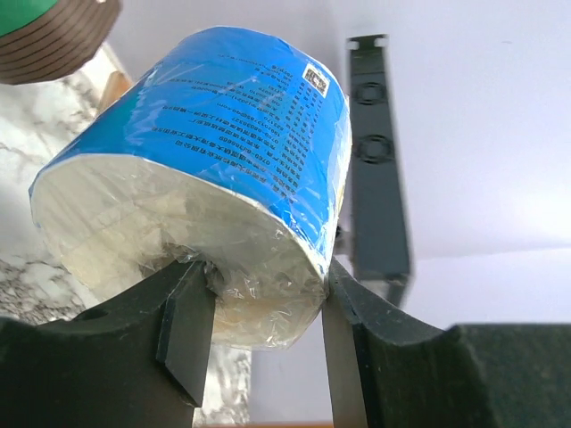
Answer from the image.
The range from the camera to pixel (479,32) is 41.7cm.
From where the picture was taken, pixel (511,94) is about 49.7cm away.
The camera is separated from pixel (536,78) by 47.5cm.
From the viewpoint of this photo, pixel (445,207) is 75.6cm away.
Measured from the camera, pixel (217,321) is 14.6cm away.
The scene depth at pixel (219,101) is 11.2cm.
